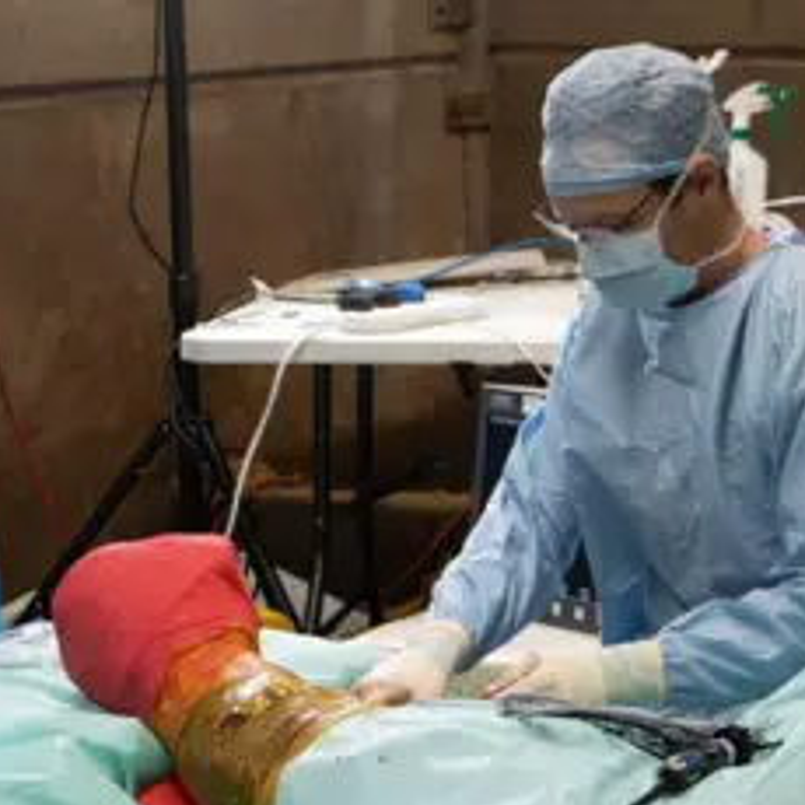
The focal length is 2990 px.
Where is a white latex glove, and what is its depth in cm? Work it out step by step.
Pixel: (589, 677)
Opposite edges: (481, 694), (663, 673)
Apparent size = sqrt((663 - 481)^2 + (694 - 673)^2) = 183 px
True size ≈ 22.1 cm
Depth = focal length * true size / apparent size = 2990 * 22.1 / 183 = 361.1 cm
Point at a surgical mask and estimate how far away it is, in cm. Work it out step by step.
Pixel: (642, 253)
Opposite edges: (600, 288), (715, 113)
Apparent size = sqrt((715 - 600)^2 + (288 - 113)^2) = 209 px
True size ≈ 26.7 cm
Depth = focal length * true size / apparent size = 2990 * 26.7 / 209 = 382.0 cm
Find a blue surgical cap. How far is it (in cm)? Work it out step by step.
Pixel: (628, 120)
Opposite edges: (540, 155), (712, 89)
Apparent size = sqrt((712 - 540)^2 + (155 - 89)^2) = 184 px
True size ≈ 23.3 cm
Depth = focal length * true size / apparent size = 2990 * 23.3 / 184 = 378.6 cm
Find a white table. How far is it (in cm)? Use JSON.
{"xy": [463, 341], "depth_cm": 461.4}
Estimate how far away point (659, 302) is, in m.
3.858
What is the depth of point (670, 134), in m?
3.788
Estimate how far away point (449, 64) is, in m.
6.576
